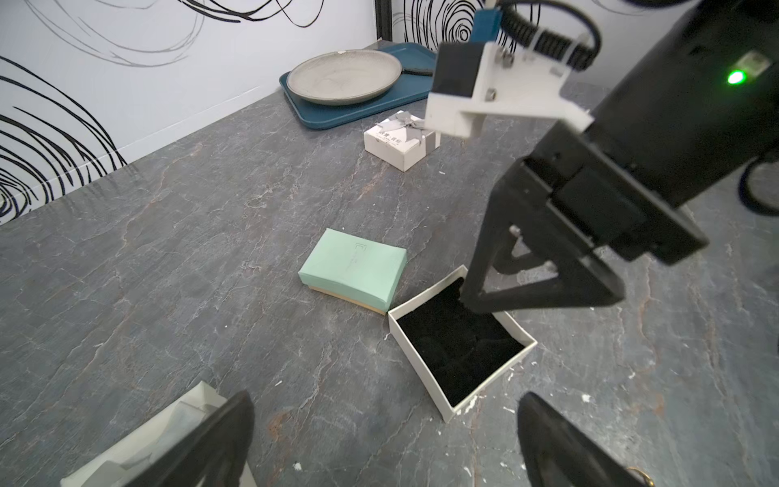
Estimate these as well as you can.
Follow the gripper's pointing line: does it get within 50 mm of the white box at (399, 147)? Yep.
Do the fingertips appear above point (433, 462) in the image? Yep.
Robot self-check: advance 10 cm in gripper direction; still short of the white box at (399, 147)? Yep.
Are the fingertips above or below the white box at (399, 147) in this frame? Below.
